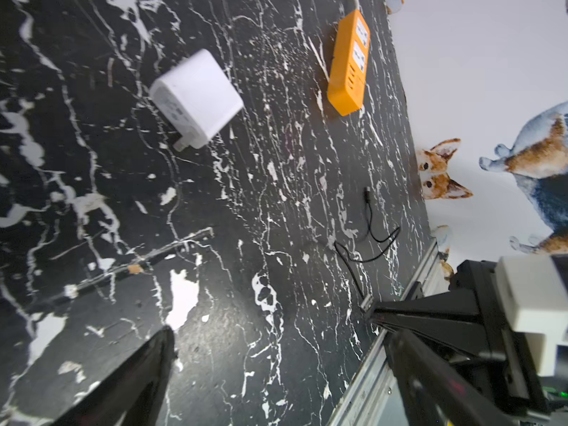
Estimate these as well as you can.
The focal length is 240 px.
Where's the white cube charger at (193, 93) relative to you, gripper frame, all three ways, in centimeters?
=> Move 7 cm to the left, 8 cm up and 13 cm forward.
gap between jaw tips and the orange power strip, in centimeters?
=> 39 cm from the fingertips.
